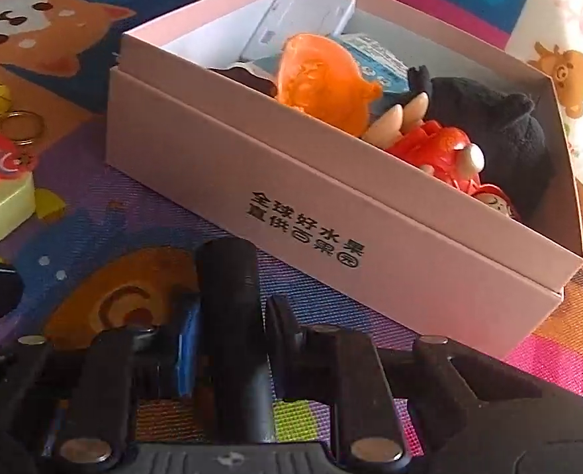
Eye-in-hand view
Estimate the distance from the camera to the orange toy at (x=318, y=85).
=> 230 mm
How do the cylinder at (x=232, y=317) and point (x=73, y=179) compare, which is closer to the camera?
=> The cylinder at (x=232, y=317)
I need to know which of point (x=8, y=183) and point (x=87, y=390) is farther from the camera.
=> Point (x=8, y=183)
What's the distance from my viewpoint to the box at (x=329, y=217)?
=> 181 mm
how far away is point (x=364, y=178) from the camera in this shot
=> 167 mm
